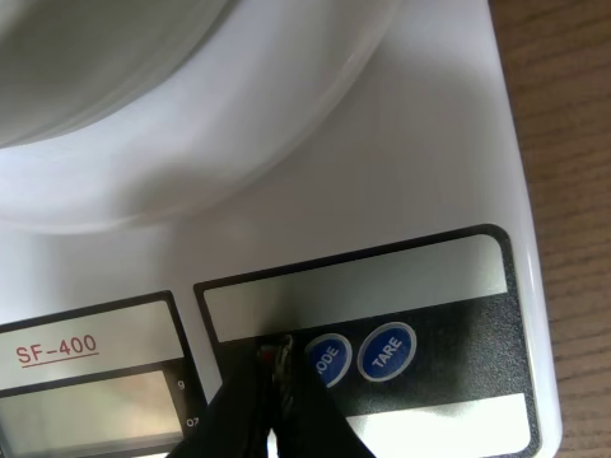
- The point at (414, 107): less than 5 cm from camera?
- nope
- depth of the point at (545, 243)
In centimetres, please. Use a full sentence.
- The distance from the camera to the point at (545, 243) is 10.6 cm.
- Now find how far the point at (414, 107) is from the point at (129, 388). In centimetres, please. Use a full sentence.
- The distance of the point at (129, 388) from the point at (414, 107) is about 9.3 cm.
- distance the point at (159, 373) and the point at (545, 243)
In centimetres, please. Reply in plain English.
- Straight-line distance, the point at (159, 373) to the point at (545, 243): 10.0 cm.
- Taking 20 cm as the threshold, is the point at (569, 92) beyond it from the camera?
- nope
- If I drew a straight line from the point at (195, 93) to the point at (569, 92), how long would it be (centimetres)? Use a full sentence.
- From the point at (195, 93) to the point at (569, 92) it is 8.8 cm.
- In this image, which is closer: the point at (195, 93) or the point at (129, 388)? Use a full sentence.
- Of the point at (129, 388) and the point at (195, 93), the one nearer the lens is the point at (195, 93).
